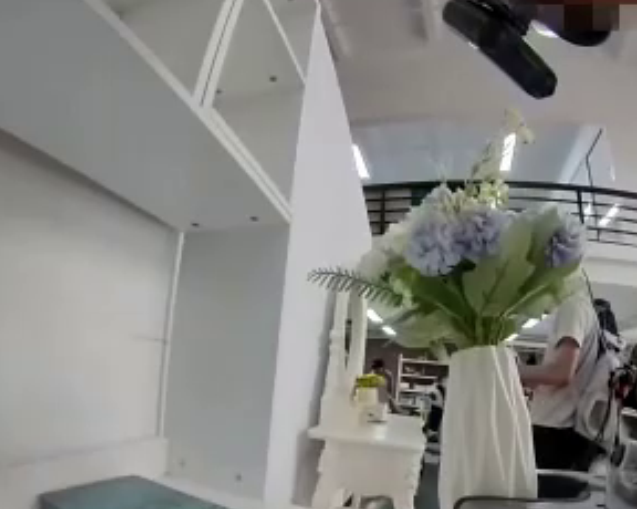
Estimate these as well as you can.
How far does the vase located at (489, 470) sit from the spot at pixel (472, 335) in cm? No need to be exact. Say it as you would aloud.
nine centimetres

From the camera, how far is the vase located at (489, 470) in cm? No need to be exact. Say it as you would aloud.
seventeen centimetres

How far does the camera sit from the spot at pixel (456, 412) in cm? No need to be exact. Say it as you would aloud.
nineteen centimetres

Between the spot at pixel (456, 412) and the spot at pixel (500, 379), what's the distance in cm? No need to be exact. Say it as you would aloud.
four centimetres

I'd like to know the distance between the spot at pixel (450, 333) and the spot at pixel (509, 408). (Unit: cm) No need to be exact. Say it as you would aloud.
seven centimetres

